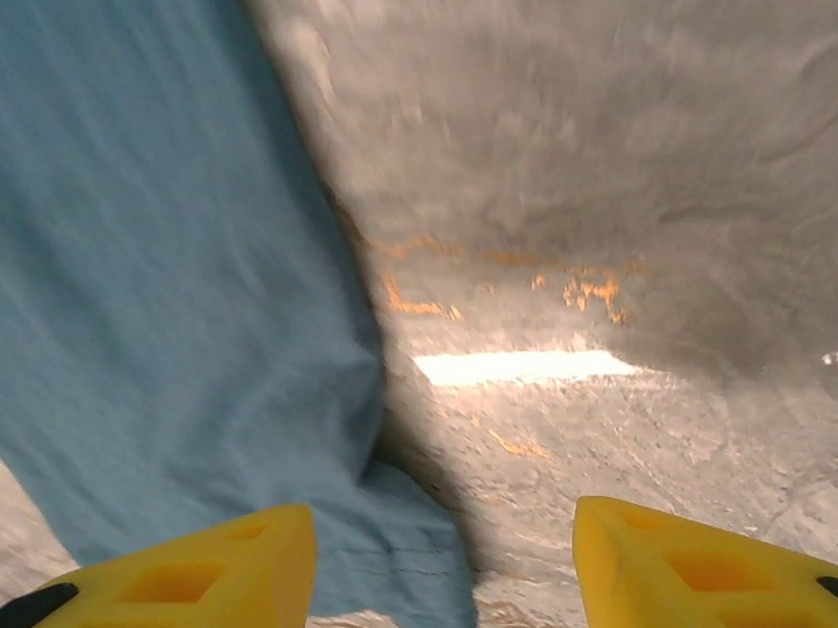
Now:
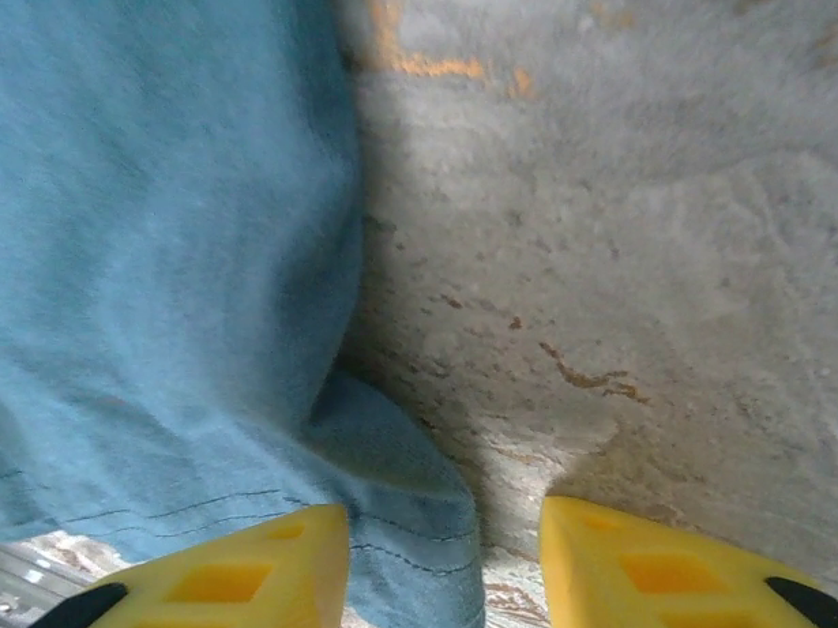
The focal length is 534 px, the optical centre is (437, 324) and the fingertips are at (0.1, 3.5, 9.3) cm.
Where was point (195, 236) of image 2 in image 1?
[294, 392]
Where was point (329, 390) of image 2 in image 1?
[368, 468]
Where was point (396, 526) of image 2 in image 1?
[414, 552]
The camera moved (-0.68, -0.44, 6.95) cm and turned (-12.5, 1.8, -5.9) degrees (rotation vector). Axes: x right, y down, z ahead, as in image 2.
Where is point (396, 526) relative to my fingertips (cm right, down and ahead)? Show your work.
Same point in image 1: (414, 552)
Lens distortion: small
With the camera's turn undone = (414, 552) rotated by (12.5, -1.8, 5.9) degrees = (383, 421)
Shift in y = 421 − 526 = -105 px
Pixels from centre = 421 − 324 = 97 px
Depth = (focal length × move down − pixels from centre × move ahead) ÷ shift = (534 × (-0.44) − 97 × 6.95) ÷ (-105) = (-234.96 − 674.15) ÷ (-105) = -909.11 ÷ (-105) = 8.7 cm
Right of the camera = (x − centre x) × depth ÷ focal length = (396 − 437) × 8.7 ÷ 534 = -0.7 cm
Down from the camera = (y − centre y) × depth ÷ focal length = (526 − 324) × 8.7 ÷ 534 = 3.3 cm
From the fingertips = (right, down, depth) − fingertips = (-0.7, 3.3, 8.7) − (0.1, 3.5, 9.3) = (-0.8, -0.2, -0.6) cm
If I closed now, would that point be between the fingertips? yes
